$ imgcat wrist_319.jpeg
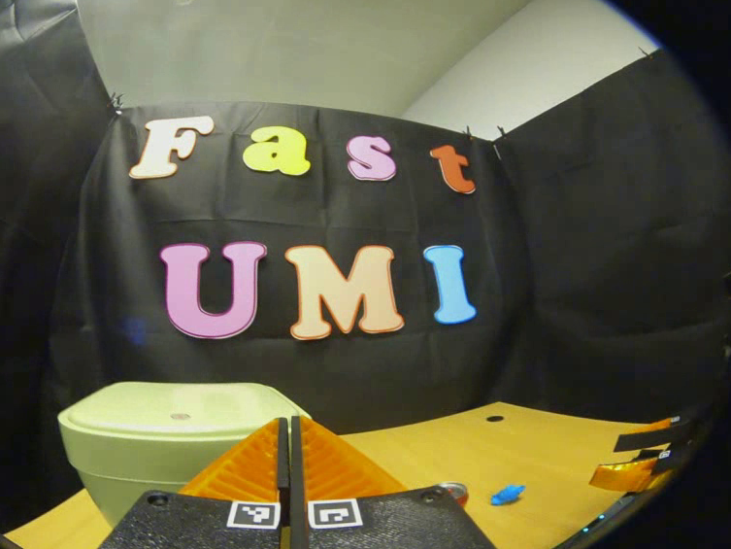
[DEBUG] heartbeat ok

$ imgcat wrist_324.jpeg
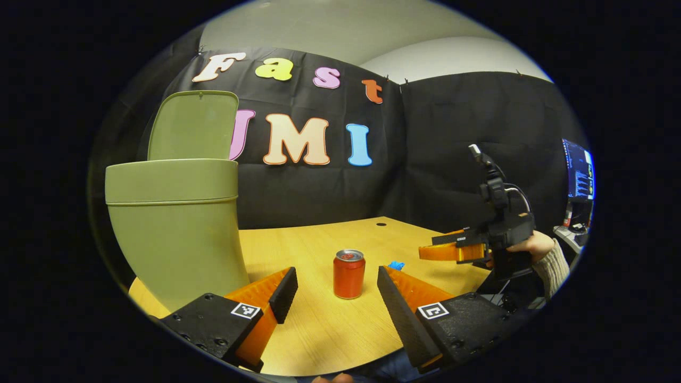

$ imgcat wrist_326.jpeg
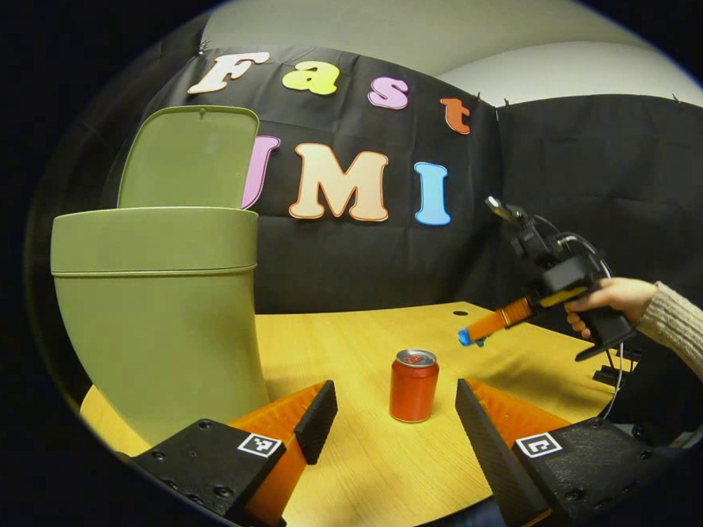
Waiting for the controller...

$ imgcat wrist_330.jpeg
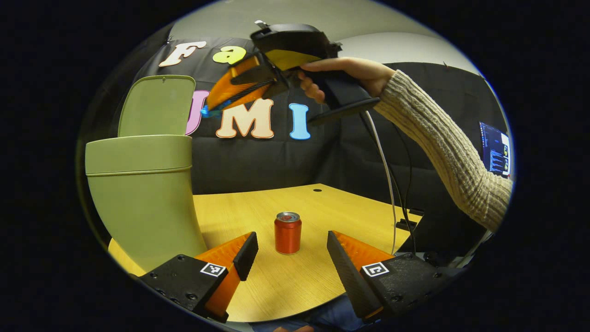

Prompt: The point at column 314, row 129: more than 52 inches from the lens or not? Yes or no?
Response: No

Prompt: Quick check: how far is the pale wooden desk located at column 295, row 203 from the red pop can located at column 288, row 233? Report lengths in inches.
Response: 14.6

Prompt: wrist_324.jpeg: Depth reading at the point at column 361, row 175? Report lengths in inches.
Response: 36.2

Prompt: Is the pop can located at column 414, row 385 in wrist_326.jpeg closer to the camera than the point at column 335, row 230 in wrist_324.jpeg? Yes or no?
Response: Yes

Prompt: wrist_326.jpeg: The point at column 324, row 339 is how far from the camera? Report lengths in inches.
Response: 21.3

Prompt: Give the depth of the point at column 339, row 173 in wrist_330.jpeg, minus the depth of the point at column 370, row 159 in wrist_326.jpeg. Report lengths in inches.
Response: 7.5

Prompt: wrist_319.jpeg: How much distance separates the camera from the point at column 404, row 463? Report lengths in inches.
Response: 20.9

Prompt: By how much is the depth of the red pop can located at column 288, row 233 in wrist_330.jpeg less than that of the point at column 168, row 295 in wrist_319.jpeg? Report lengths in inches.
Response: 16.6

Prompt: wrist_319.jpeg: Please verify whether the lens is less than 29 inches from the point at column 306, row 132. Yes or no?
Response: No

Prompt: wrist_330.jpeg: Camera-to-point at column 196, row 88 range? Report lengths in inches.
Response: 21.1

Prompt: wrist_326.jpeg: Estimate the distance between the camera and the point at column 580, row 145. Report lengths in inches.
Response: 21.3

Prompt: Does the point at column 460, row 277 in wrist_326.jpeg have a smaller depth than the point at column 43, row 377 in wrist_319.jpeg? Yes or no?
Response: No

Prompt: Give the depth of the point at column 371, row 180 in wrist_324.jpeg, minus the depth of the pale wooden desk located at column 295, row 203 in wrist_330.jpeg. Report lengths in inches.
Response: 13.3

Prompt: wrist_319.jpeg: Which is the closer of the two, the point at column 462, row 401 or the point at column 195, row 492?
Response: point at column 195, row 492

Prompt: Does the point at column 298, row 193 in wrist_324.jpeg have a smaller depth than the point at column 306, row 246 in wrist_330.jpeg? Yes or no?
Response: No

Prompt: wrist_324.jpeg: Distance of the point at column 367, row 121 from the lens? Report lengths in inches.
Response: 36.2

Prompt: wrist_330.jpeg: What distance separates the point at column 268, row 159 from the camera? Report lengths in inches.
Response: 32.2

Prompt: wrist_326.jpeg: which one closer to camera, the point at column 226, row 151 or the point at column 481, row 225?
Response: point at column 226, row 151

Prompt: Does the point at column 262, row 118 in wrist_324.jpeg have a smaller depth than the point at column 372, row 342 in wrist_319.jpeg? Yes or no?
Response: Yes

